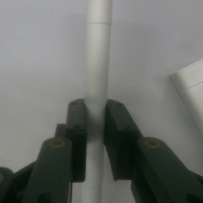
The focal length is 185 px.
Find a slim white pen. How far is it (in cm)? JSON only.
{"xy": [96, 54], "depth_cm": 8.2}
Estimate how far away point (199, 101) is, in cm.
10.4
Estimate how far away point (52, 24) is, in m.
0.146
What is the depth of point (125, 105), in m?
0.136
